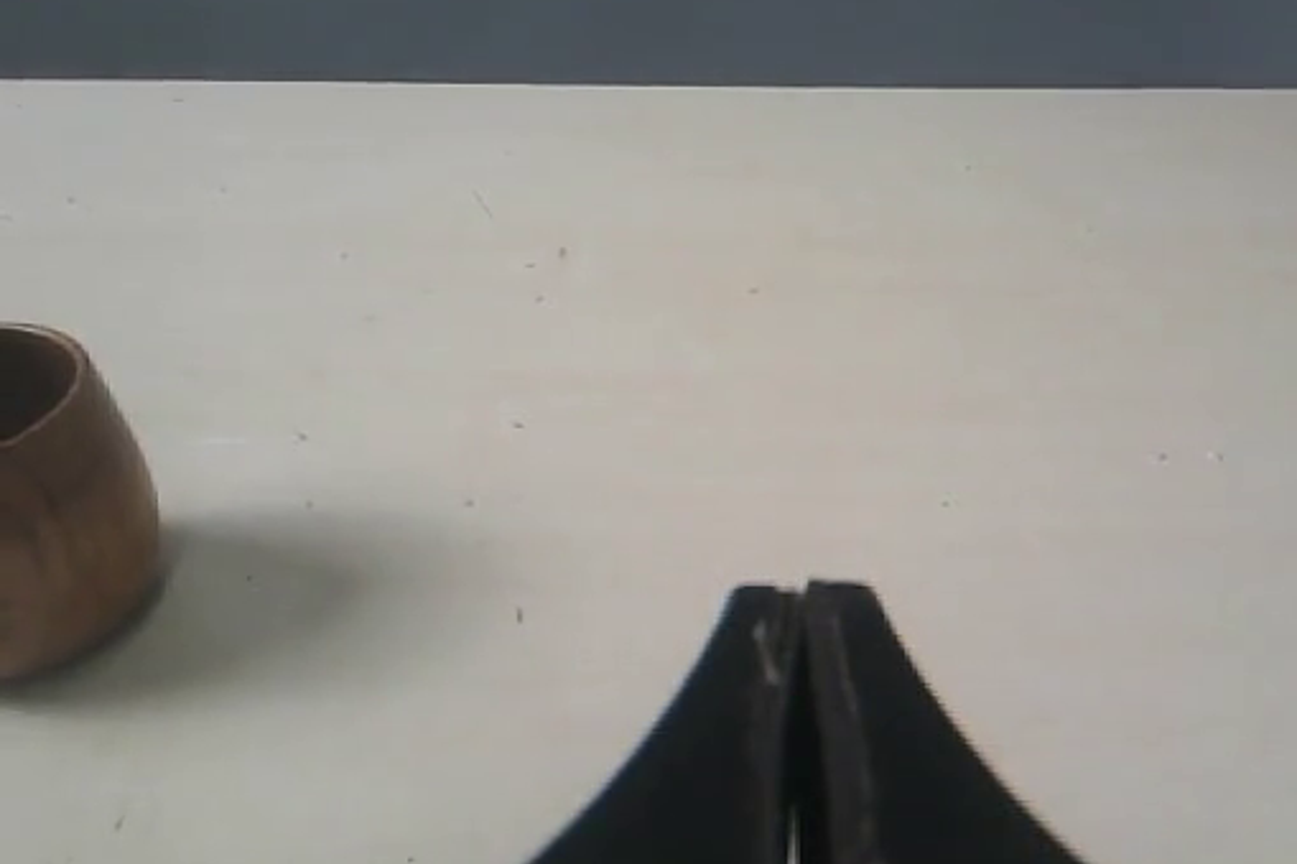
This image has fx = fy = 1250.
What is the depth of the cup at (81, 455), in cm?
32.6
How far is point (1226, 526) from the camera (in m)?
0.39
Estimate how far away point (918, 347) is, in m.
0.47
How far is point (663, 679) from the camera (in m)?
0.34
